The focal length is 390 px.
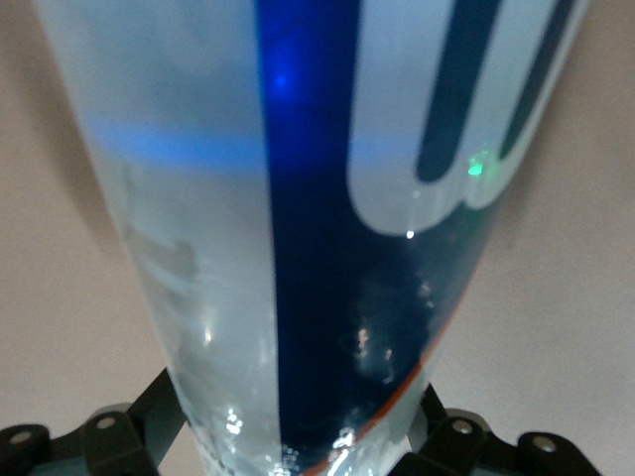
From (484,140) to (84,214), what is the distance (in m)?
0.130

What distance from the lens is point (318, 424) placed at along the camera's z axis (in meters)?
0.127

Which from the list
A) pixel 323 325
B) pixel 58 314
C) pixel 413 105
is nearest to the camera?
pixel 413 105

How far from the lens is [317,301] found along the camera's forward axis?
128 mm

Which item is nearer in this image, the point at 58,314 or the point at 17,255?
the point at 17,255

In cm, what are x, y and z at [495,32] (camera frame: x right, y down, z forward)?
(4.3, -5.2, 9.4)

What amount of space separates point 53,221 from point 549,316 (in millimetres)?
198

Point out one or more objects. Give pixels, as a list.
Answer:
- clear can (297,228)

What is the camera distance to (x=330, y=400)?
127mm

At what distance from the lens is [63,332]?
170mm

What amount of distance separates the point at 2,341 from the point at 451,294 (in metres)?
0.198

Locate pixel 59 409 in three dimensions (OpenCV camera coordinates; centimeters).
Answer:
(-14.5, 9.3, 21.2)

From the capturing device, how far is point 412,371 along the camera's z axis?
145 mm

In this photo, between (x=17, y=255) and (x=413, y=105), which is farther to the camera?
(x=17, y=255)

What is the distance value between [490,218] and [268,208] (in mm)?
75

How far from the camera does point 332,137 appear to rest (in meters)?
0.104

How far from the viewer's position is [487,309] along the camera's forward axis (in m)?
0.162

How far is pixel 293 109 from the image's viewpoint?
0.099m
